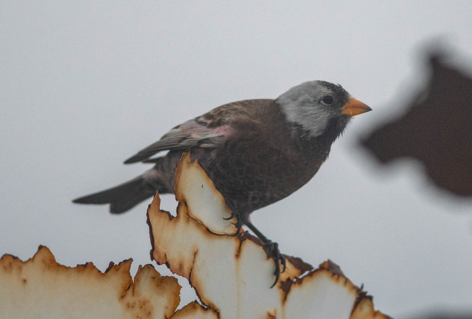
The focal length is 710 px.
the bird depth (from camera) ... 14.6 inches
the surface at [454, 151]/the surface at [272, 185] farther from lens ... the surface at [272, 185]
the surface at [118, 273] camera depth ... 9.5 inches
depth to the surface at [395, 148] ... 12.7 inches
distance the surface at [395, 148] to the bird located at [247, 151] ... 3.2 inches
